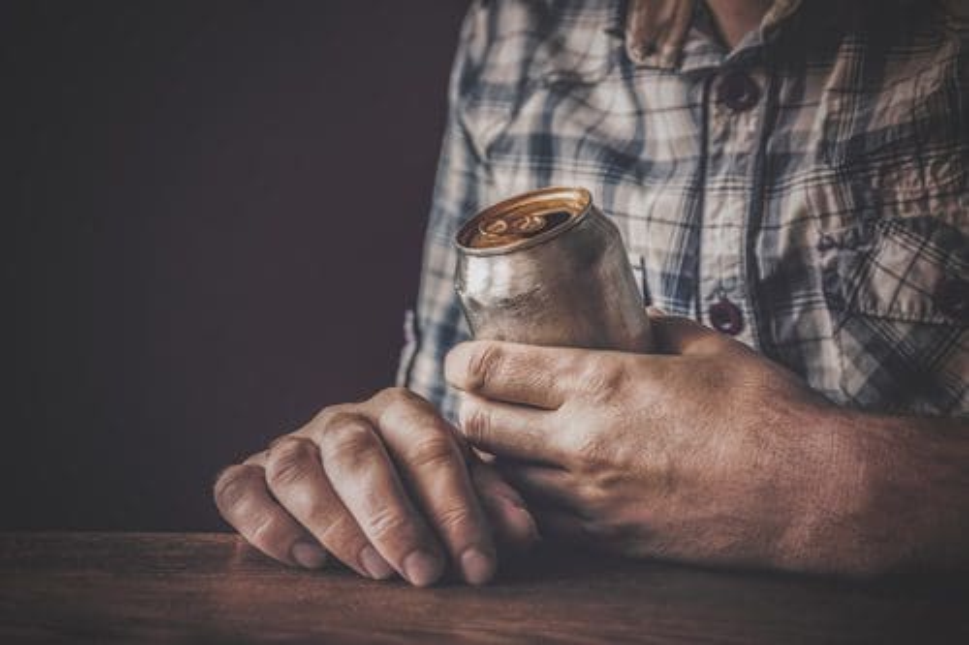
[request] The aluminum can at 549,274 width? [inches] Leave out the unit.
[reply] 2.4
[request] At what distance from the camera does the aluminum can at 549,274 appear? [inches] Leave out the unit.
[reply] 17.6
